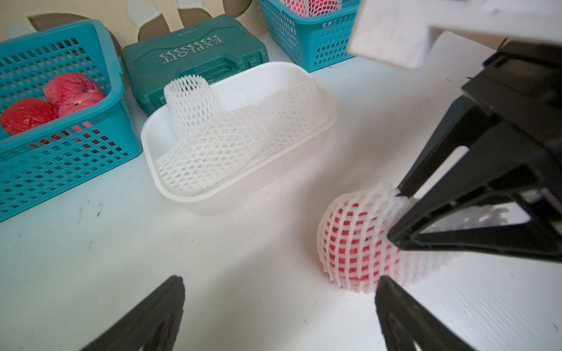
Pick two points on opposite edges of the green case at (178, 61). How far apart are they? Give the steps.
Physical size: about 23.3 cm
Opposite edges: (130, 83), (247, 31)
Apparent size = sqrt((247 - 130)^2 + (83 - 31)^2) = 128 px
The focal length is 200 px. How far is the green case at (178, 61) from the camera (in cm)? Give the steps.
Depth = focal length * physical size / apparent size = 200 * 23.3 / 128 = 36.4 cm
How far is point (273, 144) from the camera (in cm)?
25.0
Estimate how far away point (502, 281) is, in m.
0.203
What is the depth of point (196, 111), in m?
0.253
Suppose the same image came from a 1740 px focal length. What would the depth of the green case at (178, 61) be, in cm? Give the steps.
Depth = focal length * physical size / apparent size = 1740 * 23.3 / 128 = 316.7 cm
